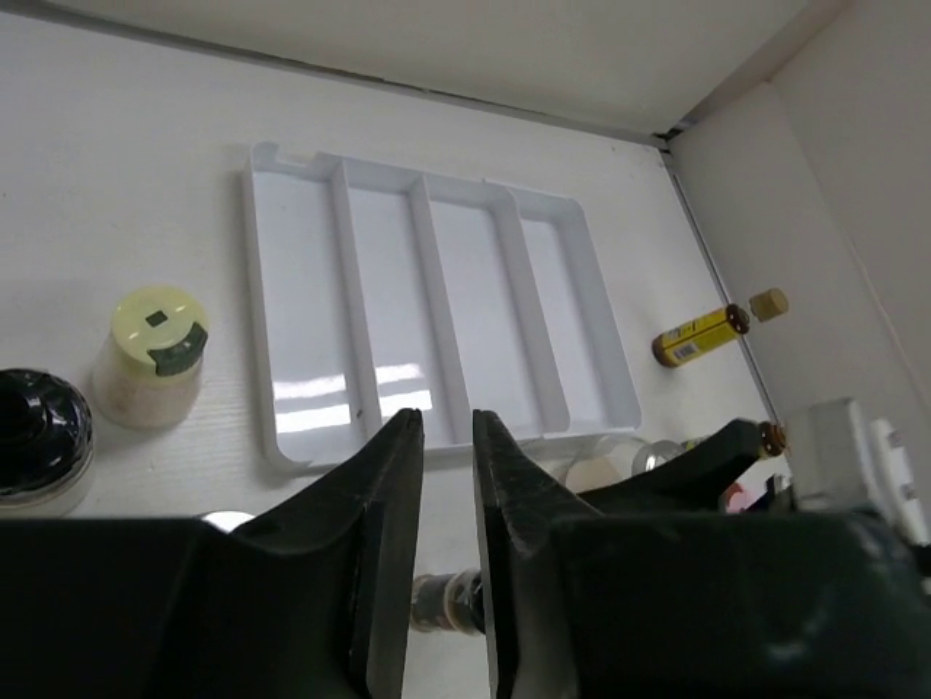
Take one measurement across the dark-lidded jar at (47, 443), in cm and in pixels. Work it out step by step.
Physical size ≈ 5.6 cm
Edge pixels: (47, 373), (47, 495)
Apparent size = 495 - 373 = 122 px
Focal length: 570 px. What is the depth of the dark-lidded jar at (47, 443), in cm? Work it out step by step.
Depth = focal length · physical size / apparent size = 570 · 5.6 / 122 = 26.2 cm
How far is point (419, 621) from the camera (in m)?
0.40
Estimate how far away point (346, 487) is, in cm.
9.1
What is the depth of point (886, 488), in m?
0.17
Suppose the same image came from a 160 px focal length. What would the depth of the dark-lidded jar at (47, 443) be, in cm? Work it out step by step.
Depth = focal length · physical size / apparent size = 160 · 5.6 / 122 = 7.3 cm
